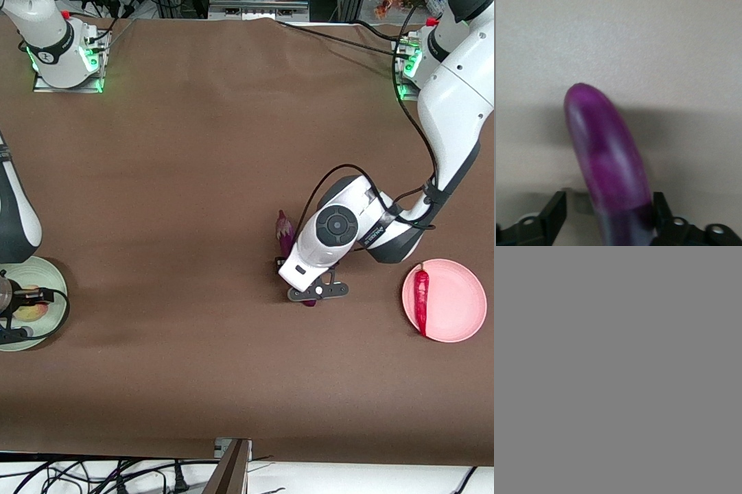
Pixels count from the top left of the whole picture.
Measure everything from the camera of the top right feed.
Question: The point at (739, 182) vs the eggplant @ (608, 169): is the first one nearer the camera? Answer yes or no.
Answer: No

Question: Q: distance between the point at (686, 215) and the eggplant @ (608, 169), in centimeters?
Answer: The distance separating the point at (686, 215) and the eggplant @ (608, 169) is roughly 8.5 cm.

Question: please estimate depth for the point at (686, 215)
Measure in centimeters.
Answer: Relative to the camera, the point at (686, 215) sits at a depth of 15.9 cm.

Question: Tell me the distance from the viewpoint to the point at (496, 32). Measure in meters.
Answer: Relative to the camera, the point at (496, 32) sits at a depth of 0.135 m.

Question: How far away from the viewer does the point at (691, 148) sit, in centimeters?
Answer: The range from the camera to the point at (691, 148) is 15.2 cm.

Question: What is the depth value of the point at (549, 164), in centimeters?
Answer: Seen from the camera, the point at (549, 164) lies at a depth of 15.1 cm.

